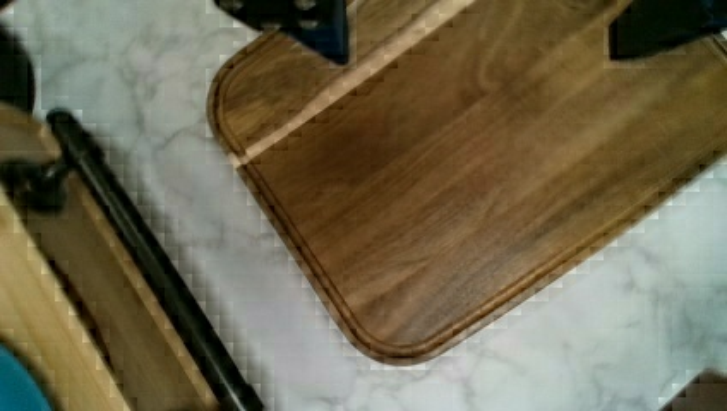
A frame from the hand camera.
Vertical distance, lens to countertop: 0.445 m
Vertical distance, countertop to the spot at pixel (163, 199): 0.000 m
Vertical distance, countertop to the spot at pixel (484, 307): 0.017 m
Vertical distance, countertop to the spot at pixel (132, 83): 0.000 m
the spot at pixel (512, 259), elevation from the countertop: 0.018 m
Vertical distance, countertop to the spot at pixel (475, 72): 0.019 m
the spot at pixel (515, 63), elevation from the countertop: 0.019 m
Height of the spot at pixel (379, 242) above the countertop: 0.016 m
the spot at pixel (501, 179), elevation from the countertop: 0.019 m
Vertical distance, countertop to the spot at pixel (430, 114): 0.018 m
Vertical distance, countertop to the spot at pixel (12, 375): 0.148 m
